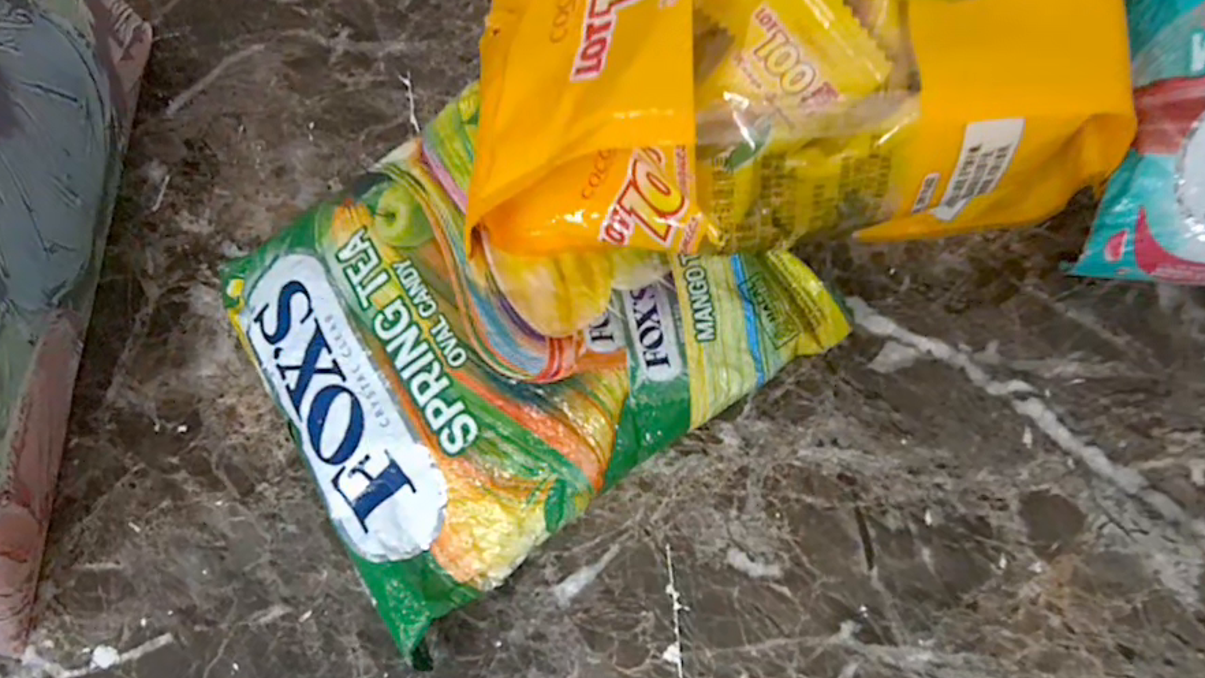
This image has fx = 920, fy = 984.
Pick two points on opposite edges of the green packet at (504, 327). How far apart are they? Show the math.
Actual size ~ 11.7 cm
Edge pixels: (377, 164), (620, 476)
Apparent size = sqrt((620 - 377)**2 + (476 - 164)**2) = 395 px
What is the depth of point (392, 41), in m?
0.31
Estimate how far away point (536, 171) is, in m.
0.22
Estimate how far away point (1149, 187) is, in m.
0.23
